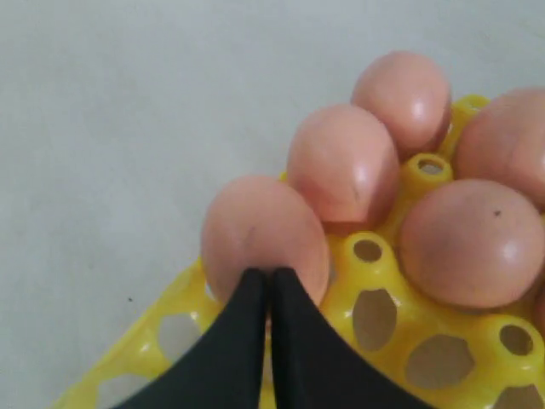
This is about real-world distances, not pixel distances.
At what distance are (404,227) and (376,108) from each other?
5.1 centimetres

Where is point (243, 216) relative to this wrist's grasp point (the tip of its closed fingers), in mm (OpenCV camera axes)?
(-8, -22, 12)

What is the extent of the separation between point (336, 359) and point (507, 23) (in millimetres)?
316

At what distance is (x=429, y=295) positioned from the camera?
0.459ft

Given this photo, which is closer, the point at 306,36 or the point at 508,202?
the point at 508,202

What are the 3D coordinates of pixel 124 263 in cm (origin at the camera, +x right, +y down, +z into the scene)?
(-7.0, 3.7, 20.2)

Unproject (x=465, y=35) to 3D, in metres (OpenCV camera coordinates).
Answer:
(0.137, -0.107, 0.299)

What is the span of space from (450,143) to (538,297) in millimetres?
69

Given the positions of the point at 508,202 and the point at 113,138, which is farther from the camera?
the point at 113,138

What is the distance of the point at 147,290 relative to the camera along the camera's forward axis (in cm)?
19.3

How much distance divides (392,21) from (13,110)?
270 millimetres

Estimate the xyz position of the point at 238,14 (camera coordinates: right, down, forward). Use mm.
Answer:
(-26, -135, 331)

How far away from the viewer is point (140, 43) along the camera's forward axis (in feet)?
1.028

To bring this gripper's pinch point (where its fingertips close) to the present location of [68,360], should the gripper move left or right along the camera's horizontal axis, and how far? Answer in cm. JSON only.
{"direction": "left", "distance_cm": 8.3}

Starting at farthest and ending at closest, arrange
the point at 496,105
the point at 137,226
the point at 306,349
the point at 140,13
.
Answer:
1. the point at 140,13
2. the point at 137,226
3. the point at 496,105
4. the point at 306,349

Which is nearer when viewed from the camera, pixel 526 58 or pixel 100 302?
pixel 100 302

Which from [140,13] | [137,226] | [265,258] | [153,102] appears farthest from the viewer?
[140,13]

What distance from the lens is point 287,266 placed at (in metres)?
0.122

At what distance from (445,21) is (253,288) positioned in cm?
28.6

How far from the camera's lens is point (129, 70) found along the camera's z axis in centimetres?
29.4

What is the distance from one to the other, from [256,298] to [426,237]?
68 mm

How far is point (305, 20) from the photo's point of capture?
0.321 m

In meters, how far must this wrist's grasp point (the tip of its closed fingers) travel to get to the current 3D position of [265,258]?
0.012

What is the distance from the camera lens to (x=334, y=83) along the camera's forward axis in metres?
0.274

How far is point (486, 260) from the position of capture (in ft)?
0.413

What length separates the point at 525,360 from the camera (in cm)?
12.3

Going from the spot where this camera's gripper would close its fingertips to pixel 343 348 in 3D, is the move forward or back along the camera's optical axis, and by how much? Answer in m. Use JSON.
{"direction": "back", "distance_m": 0.042}
